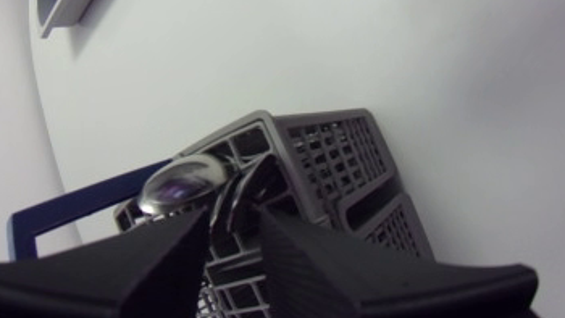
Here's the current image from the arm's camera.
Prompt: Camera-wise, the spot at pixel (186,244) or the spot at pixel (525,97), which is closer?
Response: the spot at pixel (186,244)

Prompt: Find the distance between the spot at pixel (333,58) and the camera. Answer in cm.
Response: 25cm

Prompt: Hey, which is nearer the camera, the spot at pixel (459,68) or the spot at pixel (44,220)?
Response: the spot at pixel (44,220)

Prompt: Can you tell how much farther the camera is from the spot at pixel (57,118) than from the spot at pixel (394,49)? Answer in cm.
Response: 30cm

